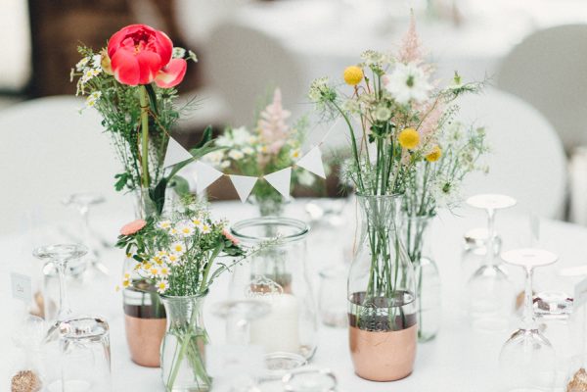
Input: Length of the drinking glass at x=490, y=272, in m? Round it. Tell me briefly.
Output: 0.2 m or so.
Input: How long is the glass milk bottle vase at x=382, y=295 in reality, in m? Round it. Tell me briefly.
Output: Looks like 0.2 m.
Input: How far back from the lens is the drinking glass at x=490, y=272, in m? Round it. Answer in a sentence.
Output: The camera is 1.8 m from the drinking glass at x=490, y=272.
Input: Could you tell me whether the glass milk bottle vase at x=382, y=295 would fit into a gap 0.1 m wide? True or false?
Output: true
